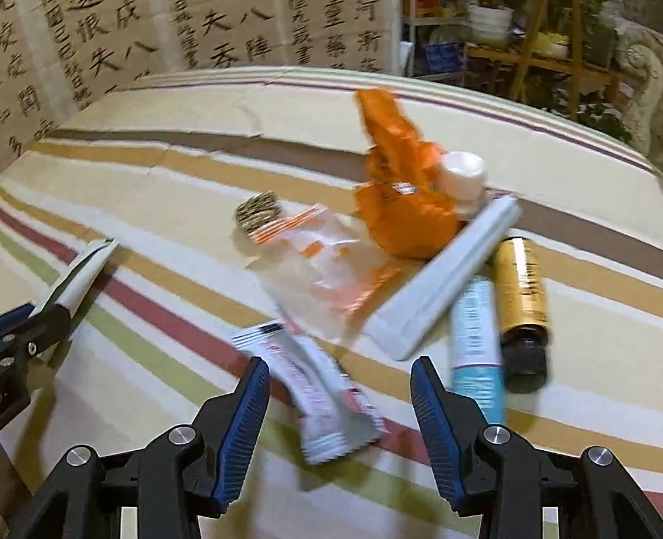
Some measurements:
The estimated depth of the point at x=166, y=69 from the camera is 74.5 centimeters.
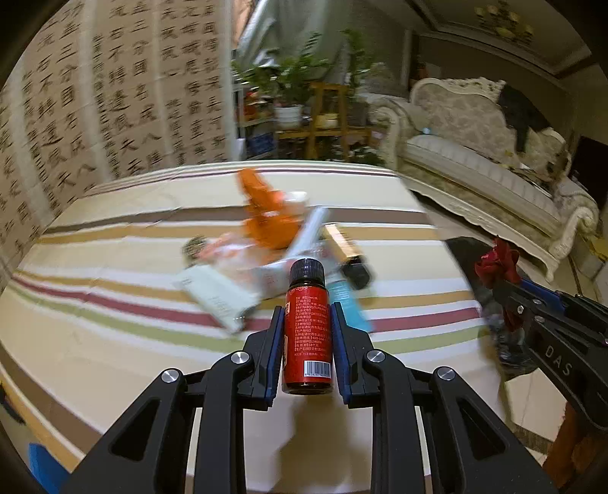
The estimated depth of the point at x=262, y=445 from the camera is 10.3 centimeters.
